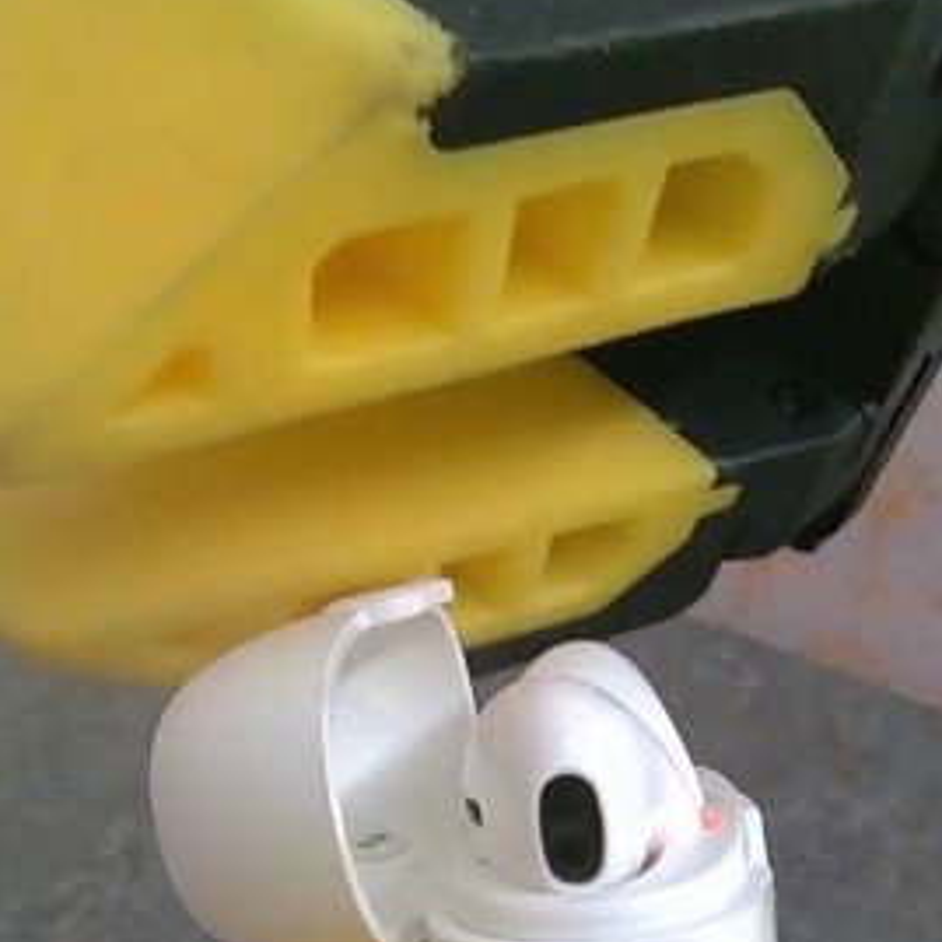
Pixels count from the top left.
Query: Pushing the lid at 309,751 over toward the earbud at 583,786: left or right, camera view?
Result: right
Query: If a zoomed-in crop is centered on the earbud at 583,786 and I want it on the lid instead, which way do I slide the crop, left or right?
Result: left
